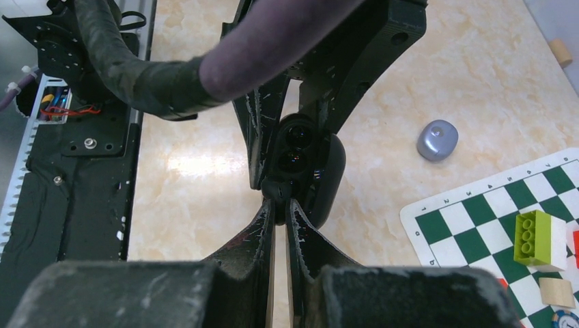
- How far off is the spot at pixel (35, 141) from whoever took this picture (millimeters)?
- 354 mm
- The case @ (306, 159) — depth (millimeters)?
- 165 mm
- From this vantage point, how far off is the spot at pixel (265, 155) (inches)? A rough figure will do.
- 7 in
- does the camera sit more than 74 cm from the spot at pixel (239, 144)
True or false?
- False
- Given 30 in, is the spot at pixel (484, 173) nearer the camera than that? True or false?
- True
